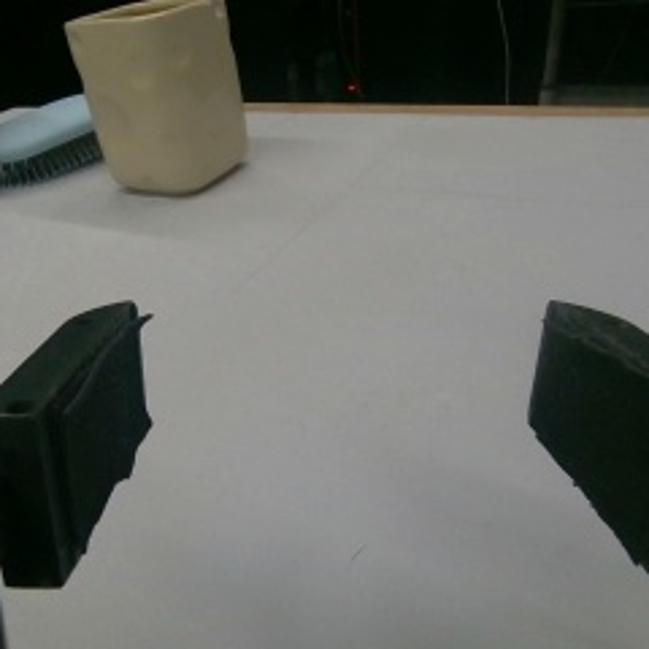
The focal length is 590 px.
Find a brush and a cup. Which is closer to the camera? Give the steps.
Brush: at (39, 144), depth ≈ 44.2 cm
Cup: at (155, 60), depth ≈ 33.3 cm
Depths: 33.3 < 44.2
Closer to the camera: cup
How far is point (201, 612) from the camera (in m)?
0.148
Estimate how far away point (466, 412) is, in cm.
19.4
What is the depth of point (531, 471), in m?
0.171
